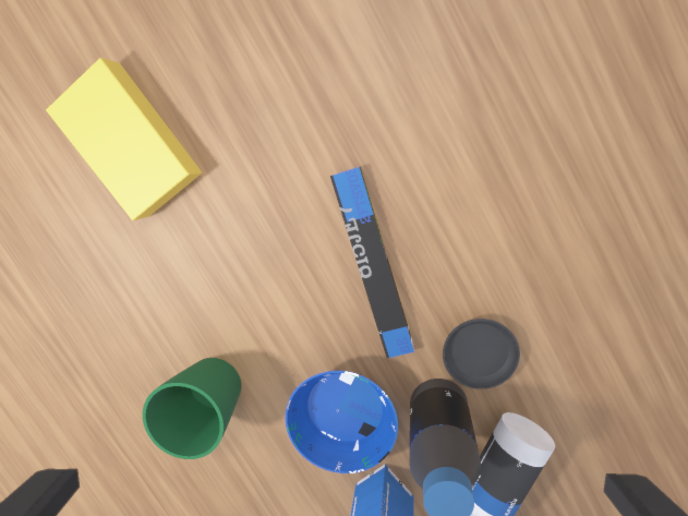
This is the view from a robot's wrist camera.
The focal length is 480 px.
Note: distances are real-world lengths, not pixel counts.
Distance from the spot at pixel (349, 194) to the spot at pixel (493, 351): 16.7 cm
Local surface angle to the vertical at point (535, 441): 1°
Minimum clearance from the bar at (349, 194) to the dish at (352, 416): 2.1 cm
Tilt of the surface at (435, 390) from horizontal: 90°
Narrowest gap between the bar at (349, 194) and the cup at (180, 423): 12.7 cm
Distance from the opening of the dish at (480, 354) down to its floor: 0.8 cm
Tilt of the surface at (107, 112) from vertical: 90°
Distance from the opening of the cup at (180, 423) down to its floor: 5.8 cm
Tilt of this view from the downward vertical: 15°
